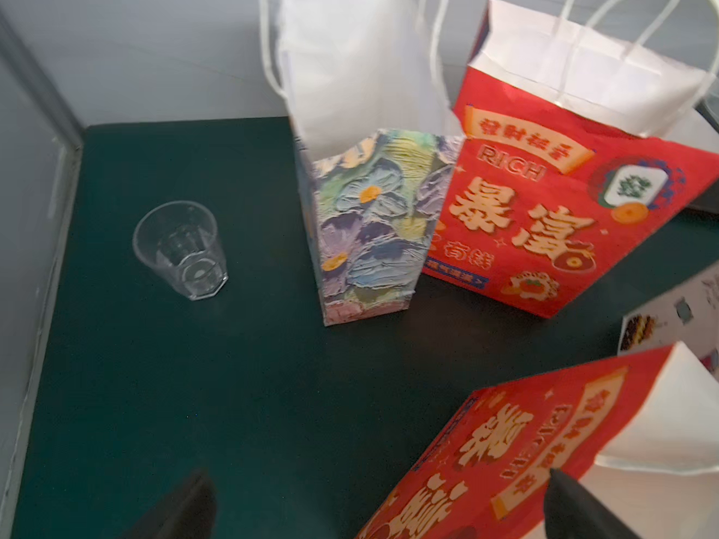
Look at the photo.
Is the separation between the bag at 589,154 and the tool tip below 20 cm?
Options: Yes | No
No
